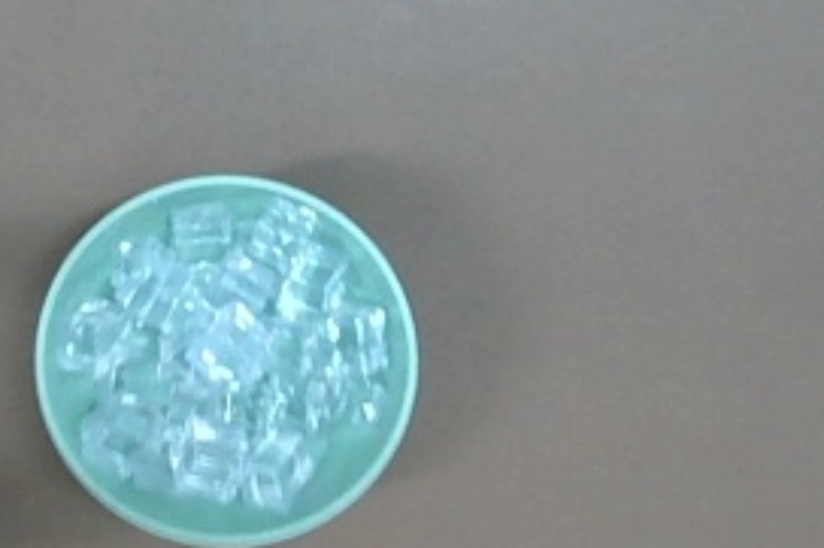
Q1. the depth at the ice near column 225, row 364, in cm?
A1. 42.8 cm

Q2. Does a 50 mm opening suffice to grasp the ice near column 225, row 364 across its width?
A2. no

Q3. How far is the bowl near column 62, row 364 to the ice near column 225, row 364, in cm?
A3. 5.9 cm

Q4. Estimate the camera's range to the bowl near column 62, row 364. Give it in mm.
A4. 423 mm

